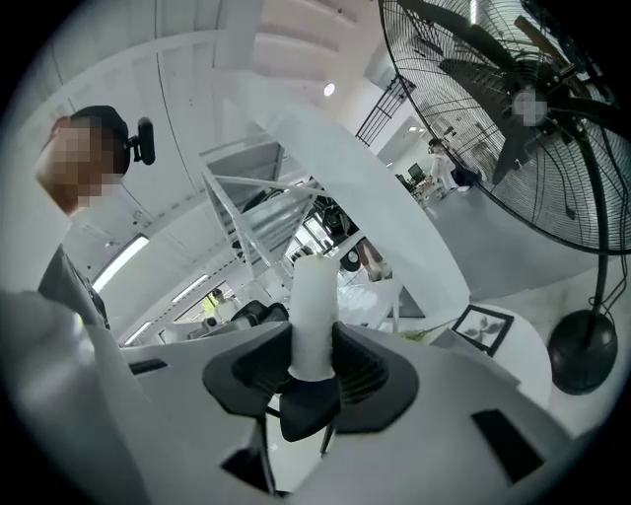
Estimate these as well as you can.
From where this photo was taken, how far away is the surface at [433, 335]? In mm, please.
343

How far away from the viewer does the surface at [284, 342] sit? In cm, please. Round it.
9

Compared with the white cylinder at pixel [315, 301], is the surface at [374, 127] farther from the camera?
yes

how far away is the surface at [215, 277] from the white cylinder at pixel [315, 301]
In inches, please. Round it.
215

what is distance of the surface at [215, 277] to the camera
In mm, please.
4354

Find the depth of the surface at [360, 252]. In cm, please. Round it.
202

